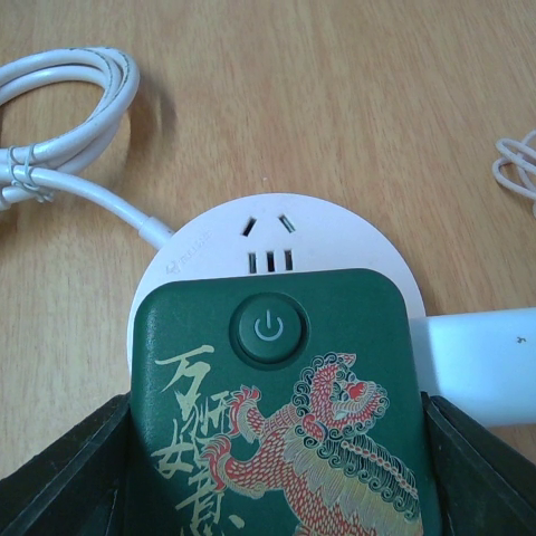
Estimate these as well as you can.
Question: Which direction word would mislead someone about where the dark green plug block @ (279, 414) is relative to the white charger, right or left?
A) left
B) right
Answer: B

Question: Does nudging the dark green plug block @ (279, 414) toward the left edge of the picture mean closing in on the white charger sideways?
A) no
B) yes
Answer: A

